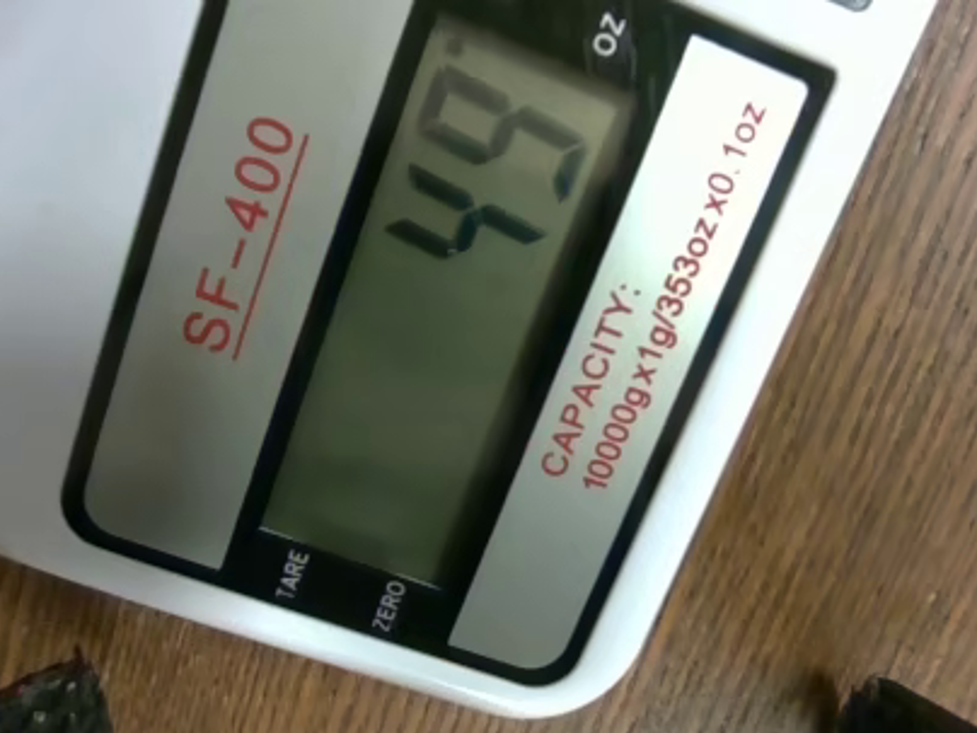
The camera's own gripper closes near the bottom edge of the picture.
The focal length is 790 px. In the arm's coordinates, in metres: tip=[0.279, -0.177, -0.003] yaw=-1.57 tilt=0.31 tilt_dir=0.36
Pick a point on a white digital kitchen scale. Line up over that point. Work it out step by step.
White digital kitchen scale: at (269, 310)
Spot straight below the gripper: (486, 687)
Gap right in the image ≈ -0.018 m
Gap up in the image ≈ 0.049 m
Image right, in the arm's axes = (cos(yaw), sin(yaw)) = (cos(-1.57), sin(-1.57)) = (0.001, -1.000)
Image up, in the arm's axes = (-sin(yaw), cos(yaw)) = (1.000, 0.001)
Move = gap right * image right + gap up * image up = -0.018 * (0.001, -1.000) + 0.049 * (1.000, 0.001) = (0.049, 0.018) m
Target = tip + move = (0.279, -0.177) + (0.049, 0.018) = (0.328, -0.159) m
Length of the move = sqrt(0.049^2 + 0.018^2) = 0.052 m
Lined up before moving (within 0.02 m)? 0.052 >= 0.02, so no
